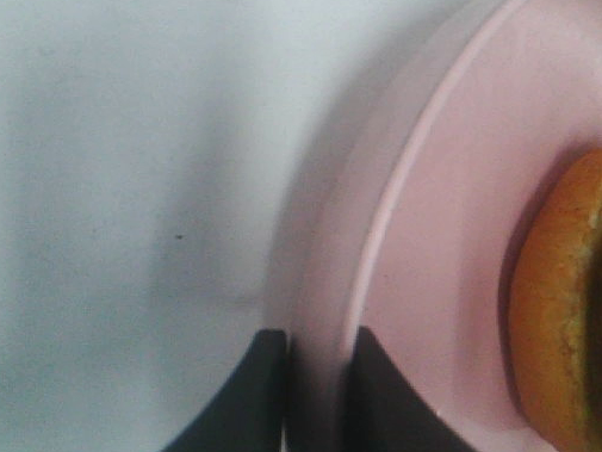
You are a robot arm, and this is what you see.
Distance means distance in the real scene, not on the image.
Input: distance between pixel (486, 313) and pixel (496, 276)?
Output: 0.4 in
Input: Order pixel (113, 354) and pixel (439, 132) by distance to the camera: which is closest?
Output: Pixel (113, 354)
Input: From where this photo was taken, how far away is pixel (486, 313)?
Output: 6.7 in
Input: How far away does pixel (496, 276) sit from the point where this was shot?
Output: 6.7 in
Input: Taking depth into account, what's the distance between pixel (439, 132) and pixel (113, 354)?
Output: 3.6 in
Input: What's the straight distance from pixel (275, 403) over to pixel (411, 187)?
Output: 2.8 in
Input: Guess how far pixel (460, 123) is from the lens.
Output: 6.0 in
